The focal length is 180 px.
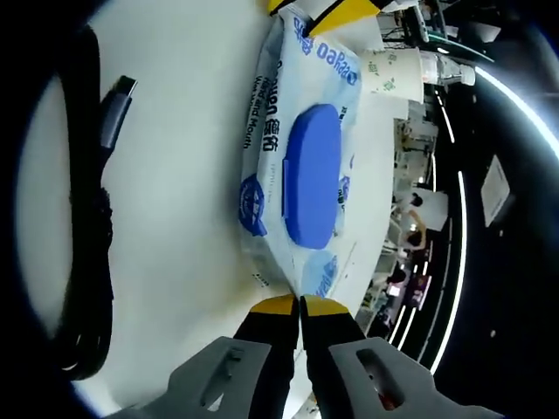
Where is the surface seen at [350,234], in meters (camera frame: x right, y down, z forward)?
(0.086, 0.034, 0.279)

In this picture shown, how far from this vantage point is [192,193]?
0.07 metres

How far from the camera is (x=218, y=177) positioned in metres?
0.08

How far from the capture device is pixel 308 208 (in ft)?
0.35

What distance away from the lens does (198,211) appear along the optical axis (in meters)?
0.07

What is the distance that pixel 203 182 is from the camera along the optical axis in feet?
0.23

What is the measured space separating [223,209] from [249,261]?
3.4 cm

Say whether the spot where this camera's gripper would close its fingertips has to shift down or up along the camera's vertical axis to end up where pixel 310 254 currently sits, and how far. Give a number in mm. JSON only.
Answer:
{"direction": "up", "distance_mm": 25}

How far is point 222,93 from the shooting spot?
0.07m

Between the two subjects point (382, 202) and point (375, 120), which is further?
point (382, 202)

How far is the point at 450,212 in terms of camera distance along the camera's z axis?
135.87 inches

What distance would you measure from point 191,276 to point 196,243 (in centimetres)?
1.6

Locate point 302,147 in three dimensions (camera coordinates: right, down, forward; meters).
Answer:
(0.004, -0.034, 0.091)

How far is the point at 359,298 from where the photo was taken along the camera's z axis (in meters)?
0.64

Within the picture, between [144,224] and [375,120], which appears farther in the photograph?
[375,120]

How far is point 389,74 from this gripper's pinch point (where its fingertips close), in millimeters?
221

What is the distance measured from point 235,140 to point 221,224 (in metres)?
0.04

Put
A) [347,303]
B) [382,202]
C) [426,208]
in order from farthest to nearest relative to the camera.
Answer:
[426,208] > [382,202] > [347,303]

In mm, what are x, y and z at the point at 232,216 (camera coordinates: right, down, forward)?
(-31, 2, 88)

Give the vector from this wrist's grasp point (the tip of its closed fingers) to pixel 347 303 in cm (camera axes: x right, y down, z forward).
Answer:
(12.1, 17.9, 29.7)

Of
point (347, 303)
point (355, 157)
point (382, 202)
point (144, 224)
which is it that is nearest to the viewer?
point (144, 224)

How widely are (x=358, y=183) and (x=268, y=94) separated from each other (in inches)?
8.46

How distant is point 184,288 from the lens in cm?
6.9

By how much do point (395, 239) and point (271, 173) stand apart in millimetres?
2707

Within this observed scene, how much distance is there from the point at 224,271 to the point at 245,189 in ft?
0.15

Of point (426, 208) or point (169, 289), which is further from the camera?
point (426, 208)

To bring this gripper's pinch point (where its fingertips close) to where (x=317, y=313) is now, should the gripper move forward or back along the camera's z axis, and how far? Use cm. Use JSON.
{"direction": "back", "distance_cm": 4.8}
